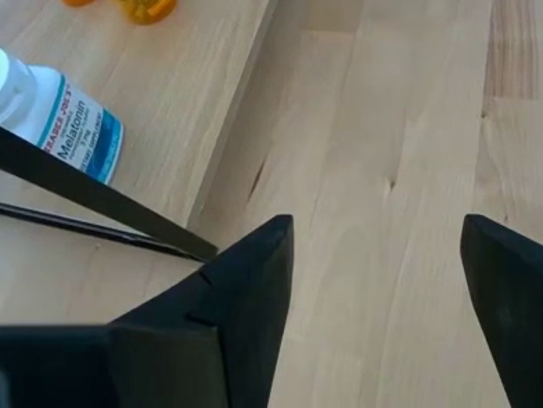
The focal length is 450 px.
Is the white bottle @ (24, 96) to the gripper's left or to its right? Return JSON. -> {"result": "left"}
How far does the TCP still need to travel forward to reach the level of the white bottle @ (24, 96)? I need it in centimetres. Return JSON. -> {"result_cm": 10.1}
